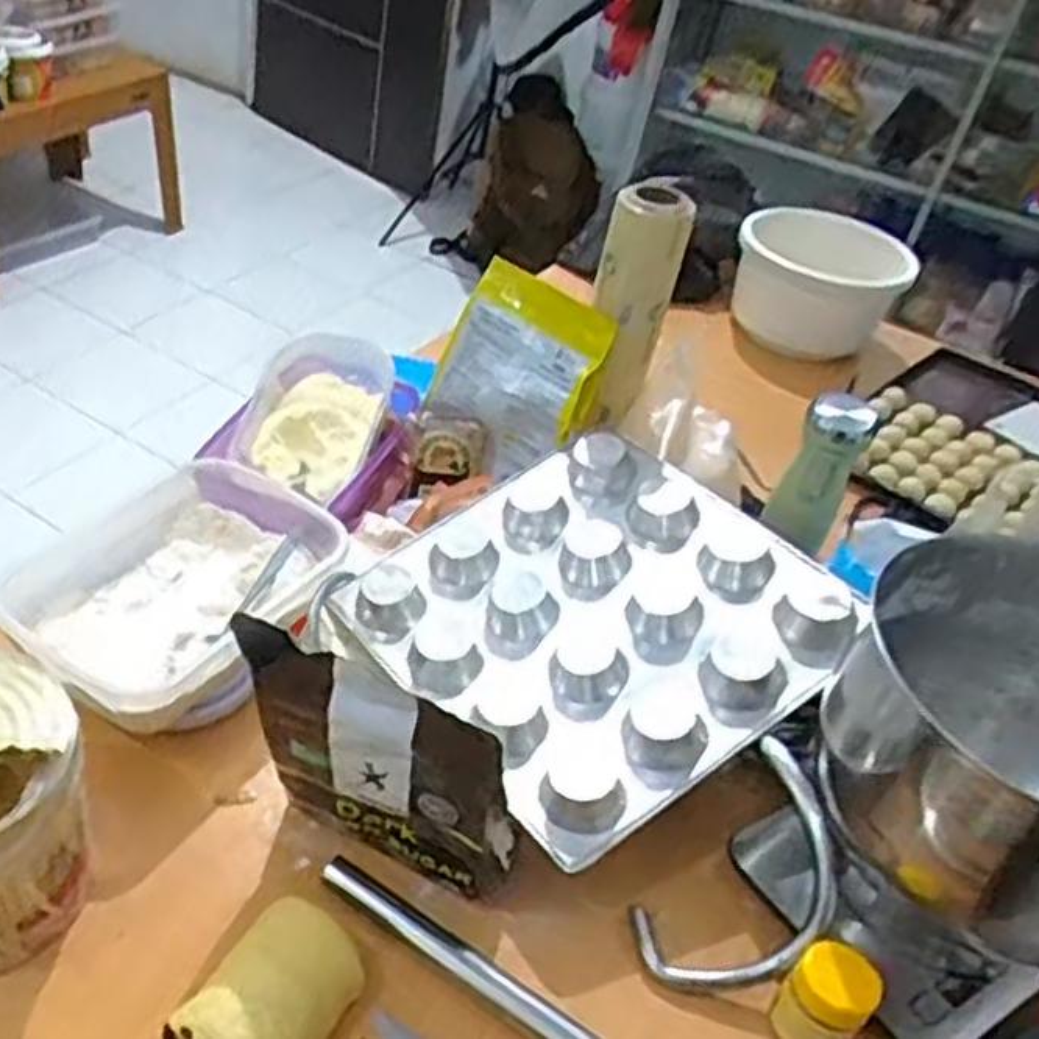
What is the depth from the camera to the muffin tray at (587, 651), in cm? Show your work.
Opposite edges: (469, 506), (735, 756)
Real span across the line of sight ~ 27.7 cm
Span in the image = sqrt((735 - 469)**2 + (756 - 506)**2) = 365 px
Focal length ~ 1050 px
Depth = focal length * real span / span in the image = 1050 * 27.7 / 365 = 79.7 cm
